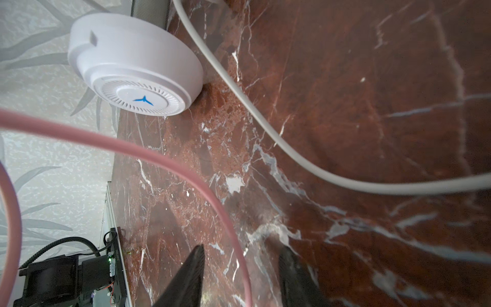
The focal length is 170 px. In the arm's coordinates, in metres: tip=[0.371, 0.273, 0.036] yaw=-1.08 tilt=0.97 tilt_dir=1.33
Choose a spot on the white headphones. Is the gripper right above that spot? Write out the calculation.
White headphones: at (135, 71)
Where the gripper would land: (267, 241)
Gap right in the image ≈ -0.057 m
Gap up in the image ≈ 0.106 m
Image right, in the arm's axes = (cos(yaw), sin(yaw)) = (cos(-1.08), sin(-1.08)) = (0.471, -0.882)
Image up, in the arm's axes = (-sin(yaw), cos(yaw)) = (0.882, 0.471)
Move = gap right × image right + gap up × image up = -0.057 × (0.471, -0.882) + 0.106 × (0.882, 0.471) = (0.067, 0.100) m
Goal = tip + move = (0.371, 0.273) + (0.067, 0.100) = (0.438, 0.373) m
Length of the move = √(0.067² + 0.100²) = 0.120 m
Lined up (within 0.02 m)? 0.120 ≥ 0.02, so no
